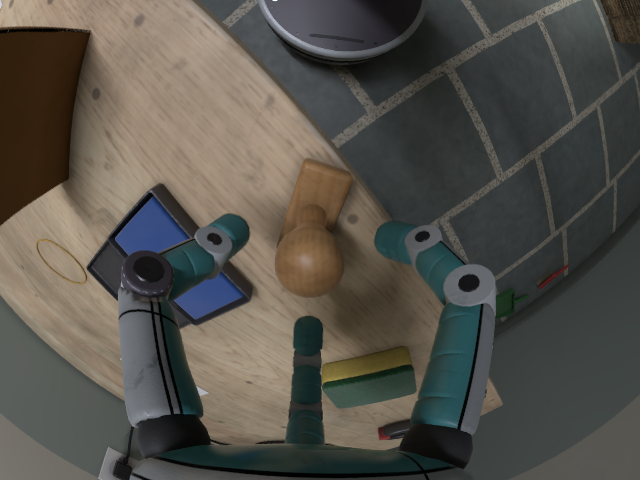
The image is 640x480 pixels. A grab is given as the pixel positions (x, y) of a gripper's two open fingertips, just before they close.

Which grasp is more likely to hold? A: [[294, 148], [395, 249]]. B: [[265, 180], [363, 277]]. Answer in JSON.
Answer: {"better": "B", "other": "slips"}

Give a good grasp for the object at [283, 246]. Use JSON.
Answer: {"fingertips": [[257, 237], [363, 242]]}

